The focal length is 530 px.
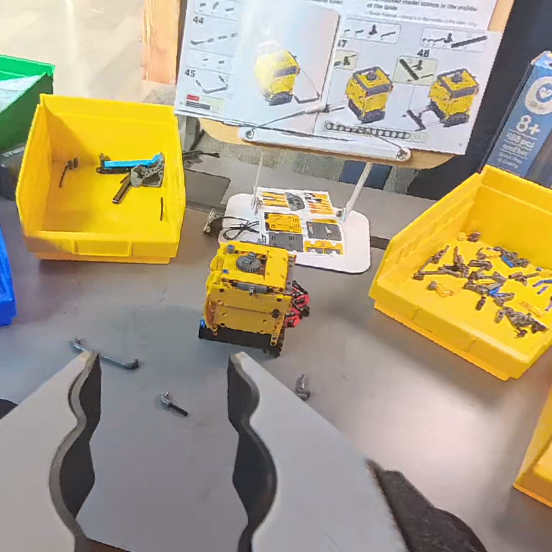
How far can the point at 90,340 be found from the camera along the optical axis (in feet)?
2.08

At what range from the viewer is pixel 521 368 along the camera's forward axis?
2.193 feet

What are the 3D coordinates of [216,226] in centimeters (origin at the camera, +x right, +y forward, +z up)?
(-9.9, 85.9, 6.8)

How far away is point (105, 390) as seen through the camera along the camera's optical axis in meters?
0.57

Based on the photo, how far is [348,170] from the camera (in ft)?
5.87

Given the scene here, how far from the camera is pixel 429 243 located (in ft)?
2.79

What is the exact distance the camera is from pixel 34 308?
66.0 cm

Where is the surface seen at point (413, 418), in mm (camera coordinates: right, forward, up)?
(154, 633, -168)

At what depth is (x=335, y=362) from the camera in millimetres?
684

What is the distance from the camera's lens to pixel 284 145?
2.459 ft

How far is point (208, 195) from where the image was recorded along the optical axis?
944 mm
